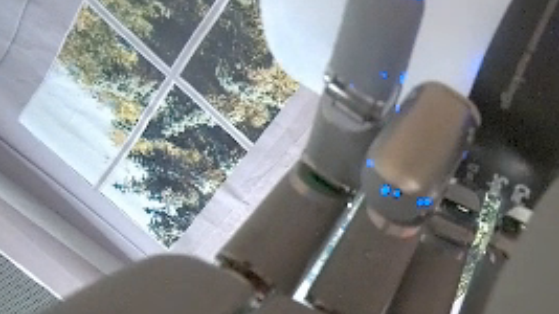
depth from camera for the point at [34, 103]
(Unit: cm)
74.2cm
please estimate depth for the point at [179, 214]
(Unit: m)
0.715m
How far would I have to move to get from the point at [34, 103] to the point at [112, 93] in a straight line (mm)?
108mm
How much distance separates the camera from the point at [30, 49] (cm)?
71.7cm
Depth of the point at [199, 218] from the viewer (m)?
0.706m
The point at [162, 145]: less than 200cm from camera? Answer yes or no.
yes
